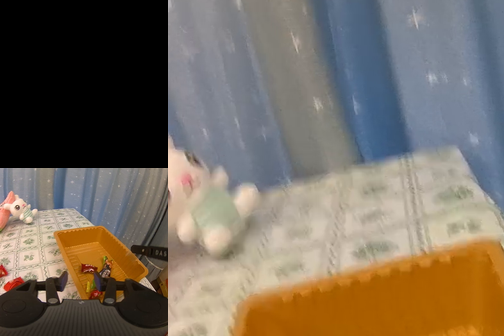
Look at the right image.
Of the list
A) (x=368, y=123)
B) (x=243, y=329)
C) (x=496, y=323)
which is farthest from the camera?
(x=368, y=123)

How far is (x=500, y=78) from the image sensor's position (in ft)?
2.473

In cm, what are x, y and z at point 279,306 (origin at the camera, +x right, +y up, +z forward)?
(-4.7, -10.6, 36.7)

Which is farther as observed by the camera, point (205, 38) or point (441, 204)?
point (205, 38)

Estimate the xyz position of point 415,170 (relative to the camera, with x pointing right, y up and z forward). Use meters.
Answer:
(0.115, -0.004, 0.695)

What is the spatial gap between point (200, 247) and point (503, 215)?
0.413m

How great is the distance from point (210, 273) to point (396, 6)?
486mm

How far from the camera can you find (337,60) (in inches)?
30.68

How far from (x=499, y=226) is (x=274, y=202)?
1.205 feet

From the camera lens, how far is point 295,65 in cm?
74.6

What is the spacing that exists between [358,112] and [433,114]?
12.5cm

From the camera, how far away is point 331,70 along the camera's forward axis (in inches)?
29.80

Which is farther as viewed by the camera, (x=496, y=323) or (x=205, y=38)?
(x=205, y=38)

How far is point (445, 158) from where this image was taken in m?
0.709

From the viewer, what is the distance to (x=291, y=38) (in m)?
0.725

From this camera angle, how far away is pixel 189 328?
0.477 m

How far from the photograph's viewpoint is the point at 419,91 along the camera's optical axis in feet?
2.577

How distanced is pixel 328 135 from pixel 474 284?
0.464 meters

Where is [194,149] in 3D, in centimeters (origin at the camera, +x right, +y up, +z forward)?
(-28.1, 4.7, 93.2)

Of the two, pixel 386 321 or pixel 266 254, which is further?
pixel 266 254

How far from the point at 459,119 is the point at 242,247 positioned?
15.77 inches

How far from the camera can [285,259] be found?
0.551 m

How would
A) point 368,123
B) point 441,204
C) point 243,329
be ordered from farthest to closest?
point 368,123 → point 441,204 → point 243,329
